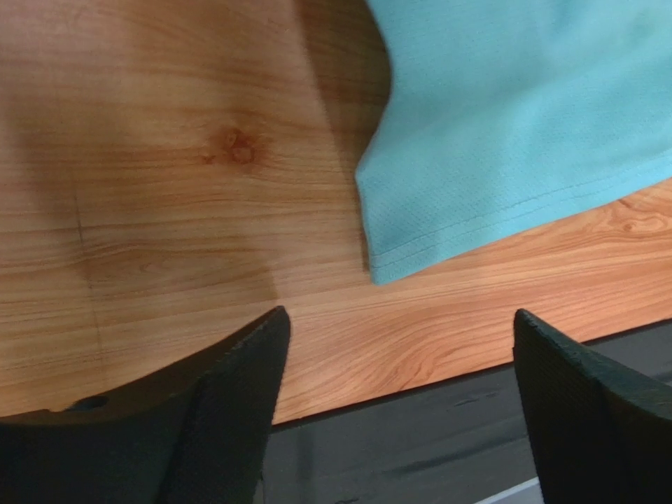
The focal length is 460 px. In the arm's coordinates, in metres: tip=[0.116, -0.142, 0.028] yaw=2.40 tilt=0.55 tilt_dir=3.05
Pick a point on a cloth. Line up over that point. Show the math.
Cloth: pixel (562, 96)
Spot straight below the gripper: (374, 280)
Offset right in the image: about 0.072 m
Offset up in the image: about 0.059 m
Image right, in the arm's axes = (cos(yaw), sin(yaw)) = (cos(2.40), sin(2.40)) = (-0.737, 0.675)
Image up, in the arm's axes = (-sin(yaw), cos(yaw)) = (-0.675, -0.737)
Move = offset right * image right + offset up * image up = 0.072 * (-0.737, 0.675) + 0.059 * (-0.675, -0.737) = (-0.093, 0.005) m
New position = tip + move = (0.116, -0.142) + (-0.093, 0.005) = (0.023, -0.137) m
Length of the move = sqrt((-0.093)^2 + 0.005^2) = 0.093 m
Lined up already (within 0.02 m)? 0.093 >= 0.02, so no
